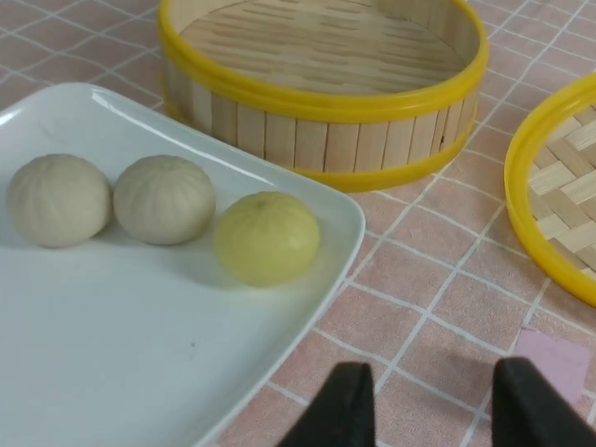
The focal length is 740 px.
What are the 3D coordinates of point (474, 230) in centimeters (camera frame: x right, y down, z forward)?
(10.9, 0.4, 44.7)

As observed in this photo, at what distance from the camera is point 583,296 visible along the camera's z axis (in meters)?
0.396

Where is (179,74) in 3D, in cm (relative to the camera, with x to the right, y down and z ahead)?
(-7.2, -9.3, 47.6)

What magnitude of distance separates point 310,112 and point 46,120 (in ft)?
0.554

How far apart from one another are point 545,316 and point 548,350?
65mm

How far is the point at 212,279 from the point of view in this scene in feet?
1.311

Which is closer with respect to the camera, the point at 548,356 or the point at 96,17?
the point at 548,356

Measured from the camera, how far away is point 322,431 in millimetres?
92

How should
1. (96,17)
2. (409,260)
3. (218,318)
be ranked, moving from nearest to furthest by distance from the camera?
(218,318) < (409,260) < (96,17)

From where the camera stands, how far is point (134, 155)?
471mm

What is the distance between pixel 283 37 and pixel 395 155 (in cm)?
16.0

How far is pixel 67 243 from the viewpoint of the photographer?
0.405 meters

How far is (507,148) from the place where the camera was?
51.6 cm

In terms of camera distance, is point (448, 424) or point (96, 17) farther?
point (96, 17)

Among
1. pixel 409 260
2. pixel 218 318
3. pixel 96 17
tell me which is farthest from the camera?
pixel 96 17

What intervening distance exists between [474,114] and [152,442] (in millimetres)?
314

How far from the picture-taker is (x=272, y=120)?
447 mm

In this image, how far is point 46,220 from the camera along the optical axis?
0.393 metres

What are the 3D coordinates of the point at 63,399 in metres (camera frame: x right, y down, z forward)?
(-0.102, 0.077, 0.343)

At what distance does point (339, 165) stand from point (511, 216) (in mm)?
111

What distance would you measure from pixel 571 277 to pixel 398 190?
5.02 inches

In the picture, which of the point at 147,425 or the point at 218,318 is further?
the point at 218,318

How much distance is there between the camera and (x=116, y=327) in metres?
0.374
